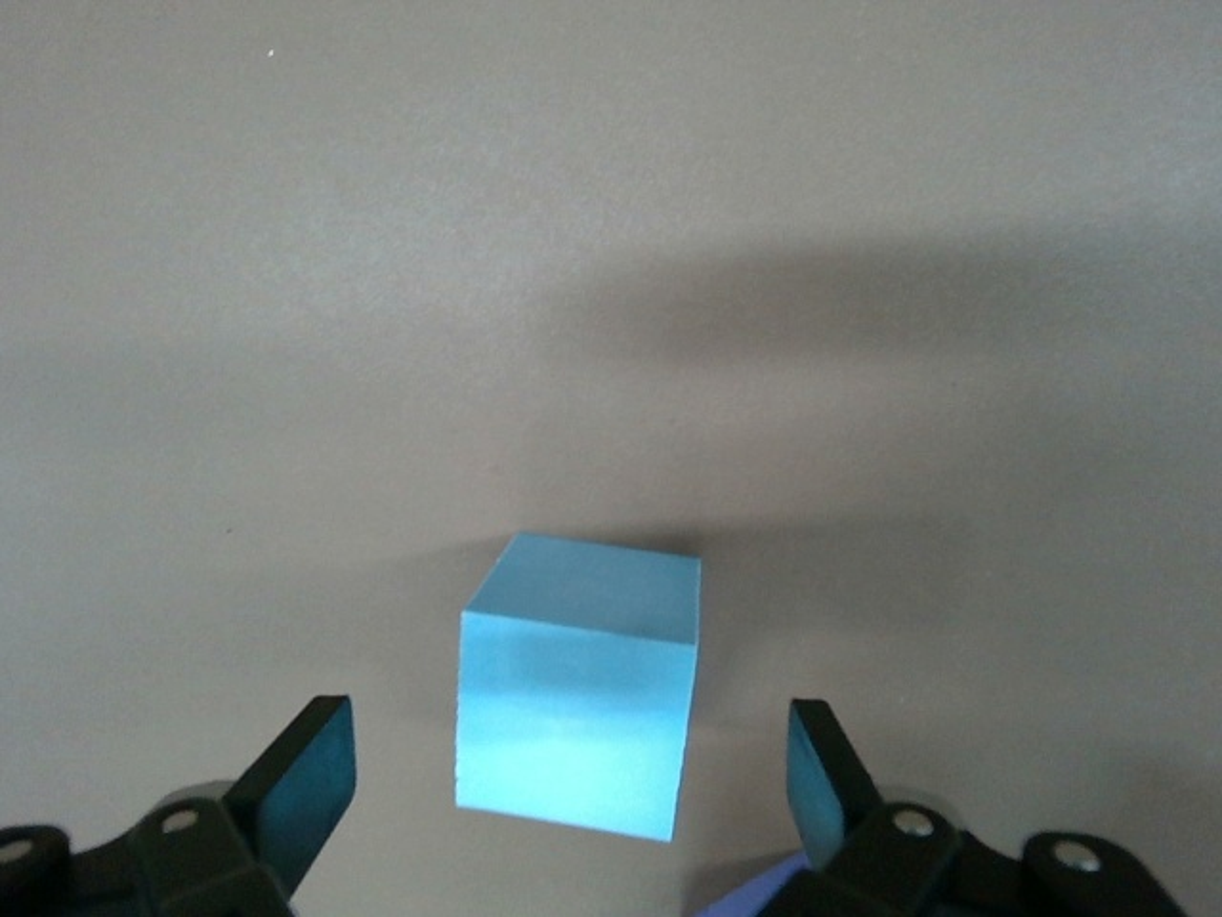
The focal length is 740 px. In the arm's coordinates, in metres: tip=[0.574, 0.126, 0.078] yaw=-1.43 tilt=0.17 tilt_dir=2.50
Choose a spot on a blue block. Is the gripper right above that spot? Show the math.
Blue block: at (575, 711)
Spot straight below the gripper: (584, 701)
Offset right in the picture ~ -0.002 m
Offset up in the picture ~ -0.003 m
Picture right, in the arm's axes = (cos(yaw), sin(yaw)) = (cos(-1.43), sin(-1.43)) = (0.140, -0.990)
Picture up, in the arm's axes = (-sin(yaw), cos(yaw)) = (0.990, 0.140)
Move = offset right * picture right + offset up * picture up = -0.002 * (0.140, -0.990) + (-0.003) * (0.990, 0.140) = (-0.003, 0.002) m
Goal = tip + move = (0.574, 0.126) + (-0.003, 0.002) = (0.571, 0.128) m
Length of the move = sqrt((-0.003)**2 + 0.002**2) = 0.004 m
Lined up (within 0.02 m)? 0.004 < 0.02, so yes
